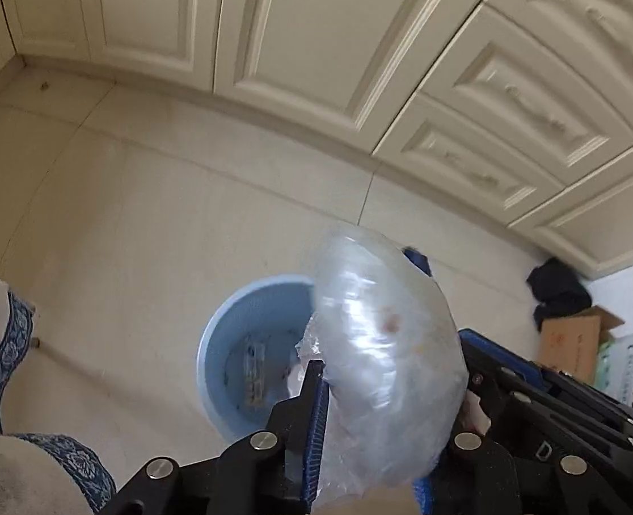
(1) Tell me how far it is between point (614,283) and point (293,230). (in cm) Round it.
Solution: About 93 centimetres.
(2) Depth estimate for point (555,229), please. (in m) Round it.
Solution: About 0.80 metres.
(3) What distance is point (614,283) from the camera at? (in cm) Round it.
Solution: About 81 centimetres.
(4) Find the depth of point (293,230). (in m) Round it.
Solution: About 0.77 metres.
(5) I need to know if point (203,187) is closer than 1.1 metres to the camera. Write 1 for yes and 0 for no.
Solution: 1
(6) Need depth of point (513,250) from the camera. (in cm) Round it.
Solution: About 91 centimetres.
